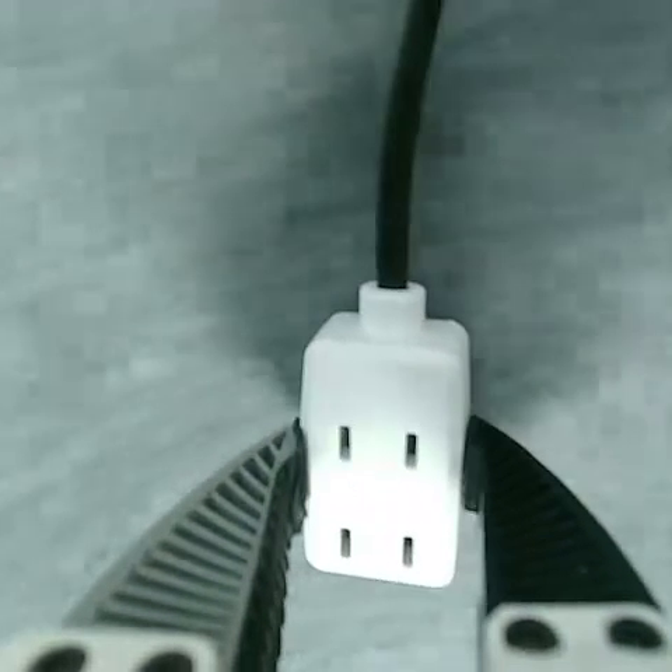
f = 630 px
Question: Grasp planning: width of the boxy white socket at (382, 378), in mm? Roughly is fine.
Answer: 31 mm

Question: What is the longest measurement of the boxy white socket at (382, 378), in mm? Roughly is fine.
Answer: 58 mm

